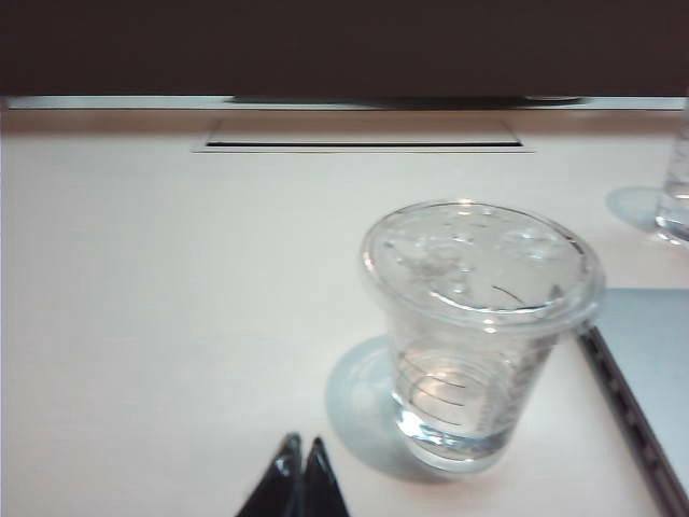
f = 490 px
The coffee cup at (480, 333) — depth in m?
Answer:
0.171
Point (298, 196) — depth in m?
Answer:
0.482
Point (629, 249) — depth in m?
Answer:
0.404
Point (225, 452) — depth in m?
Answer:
0.246
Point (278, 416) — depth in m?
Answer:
0.264
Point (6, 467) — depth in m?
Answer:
0.238
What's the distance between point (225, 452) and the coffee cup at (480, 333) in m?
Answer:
0.150
